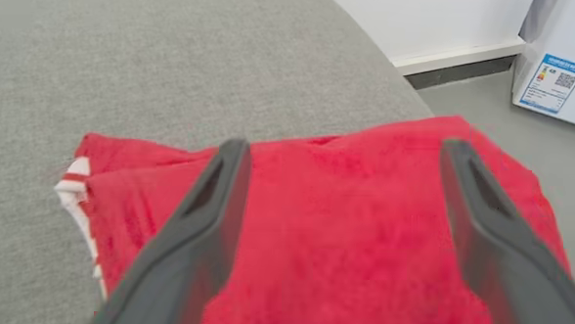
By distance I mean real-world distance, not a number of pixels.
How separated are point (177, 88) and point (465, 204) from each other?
0.229 metres

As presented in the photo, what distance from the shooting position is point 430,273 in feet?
0.588

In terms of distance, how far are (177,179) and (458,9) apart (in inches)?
27.31

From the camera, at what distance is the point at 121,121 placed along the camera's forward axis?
0.872 feet

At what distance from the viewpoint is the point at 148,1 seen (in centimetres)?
36.4

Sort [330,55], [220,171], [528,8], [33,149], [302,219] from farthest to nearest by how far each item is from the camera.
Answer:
[528,8]
[330,55]
[33,149]
[302,219]
[220,171]

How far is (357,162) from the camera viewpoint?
218 millimetres

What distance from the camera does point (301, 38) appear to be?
0.345 metres

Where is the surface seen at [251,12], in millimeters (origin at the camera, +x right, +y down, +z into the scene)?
(-27, -114, 363)

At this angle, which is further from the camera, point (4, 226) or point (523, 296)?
point (4, 226)

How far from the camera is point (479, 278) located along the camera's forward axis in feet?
0.277

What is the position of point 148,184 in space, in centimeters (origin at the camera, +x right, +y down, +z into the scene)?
(-5.5, 0.9, 20.1)

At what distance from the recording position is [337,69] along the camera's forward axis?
1.066ft

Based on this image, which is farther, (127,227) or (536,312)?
(127,227)

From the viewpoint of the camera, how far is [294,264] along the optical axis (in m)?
0.178

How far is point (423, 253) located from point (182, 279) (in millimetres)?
128

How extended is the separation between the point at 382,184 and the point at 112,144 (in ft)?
0.406

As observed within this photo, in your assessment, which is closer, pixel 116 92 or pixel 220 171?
pixel 220 171

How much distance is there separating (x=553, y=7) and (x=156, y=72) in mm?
706

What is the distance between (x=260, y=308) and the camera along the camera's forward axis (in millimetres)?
166

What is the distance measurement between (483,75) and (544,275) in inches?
37.09

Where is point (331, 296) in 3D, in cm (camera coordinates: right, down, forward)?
(1.6, 4.7, 17.2)

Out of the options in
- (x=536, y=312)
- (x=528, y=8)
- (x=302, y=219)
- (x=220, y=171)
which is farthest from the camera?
(x=528, y=8)
